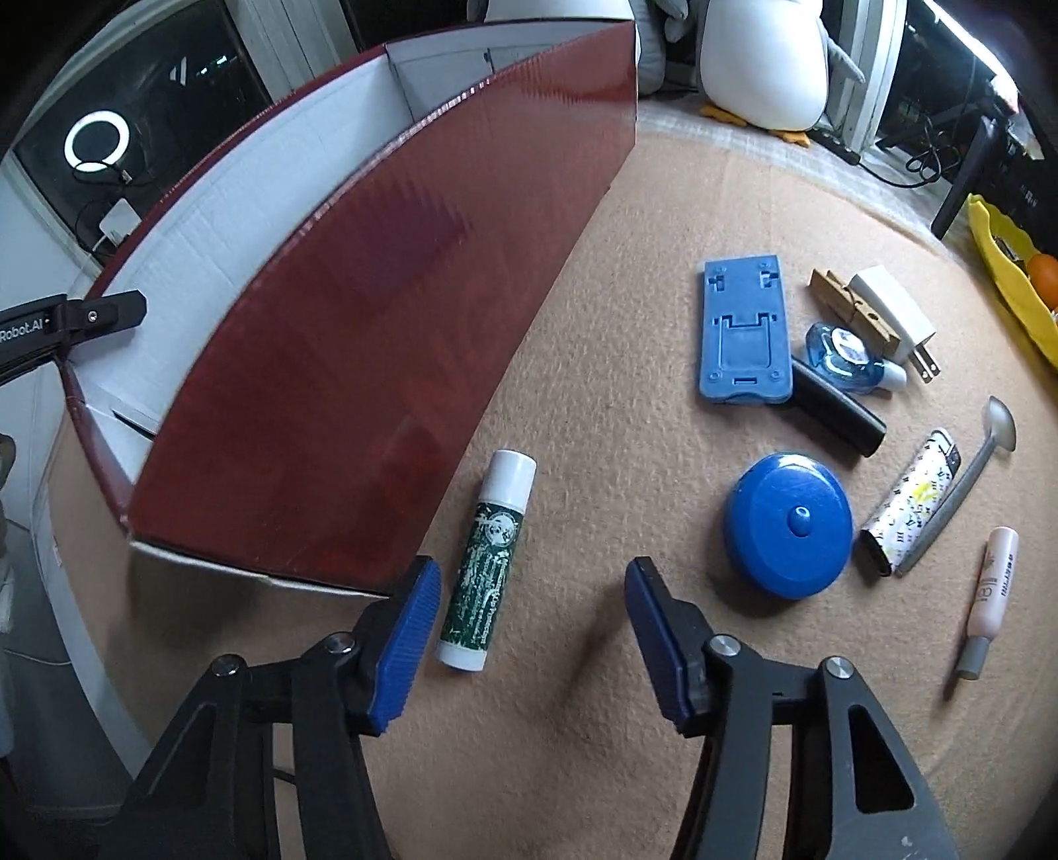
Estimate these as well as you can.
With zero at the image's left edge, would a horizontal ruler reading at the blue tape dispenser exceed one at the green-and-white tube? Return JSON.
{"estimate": "yes"}
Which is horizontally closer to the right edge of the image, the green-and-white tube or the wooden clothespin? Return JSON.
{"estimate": "the wooden clothespin"}
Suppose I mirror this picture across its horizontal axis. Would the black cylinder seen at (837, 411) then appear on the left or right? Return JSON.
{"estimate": "right"}
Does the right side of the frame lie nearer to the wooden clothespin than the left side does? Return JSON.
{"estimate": "yes"}
